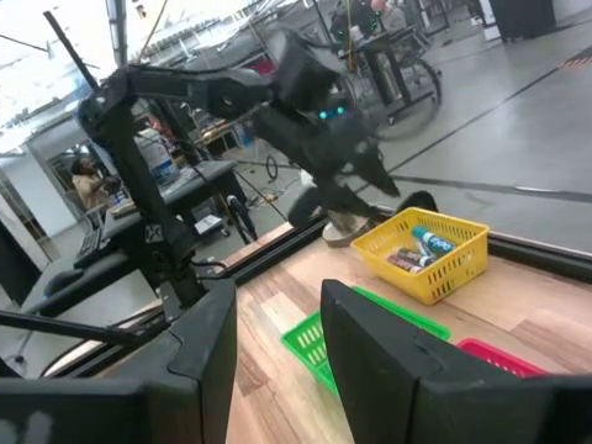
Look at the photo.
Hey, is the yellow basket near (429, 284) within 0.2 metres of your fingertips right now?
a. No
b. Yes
a
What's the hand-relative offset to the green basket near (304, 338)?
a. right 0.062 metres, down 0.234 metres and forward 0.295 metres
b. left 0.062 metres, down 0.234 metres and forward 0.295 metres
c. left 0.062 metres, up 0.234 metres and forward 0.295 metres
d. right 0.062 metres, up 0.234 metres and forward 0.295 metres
a
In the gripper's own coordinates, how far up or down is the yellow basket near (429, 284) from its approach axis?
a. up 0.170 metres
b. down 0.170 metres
b
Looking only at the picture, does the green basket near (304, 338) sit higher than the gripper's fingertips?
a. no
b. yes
a
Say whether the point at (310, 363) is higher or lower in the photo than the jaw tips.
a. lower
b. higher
a
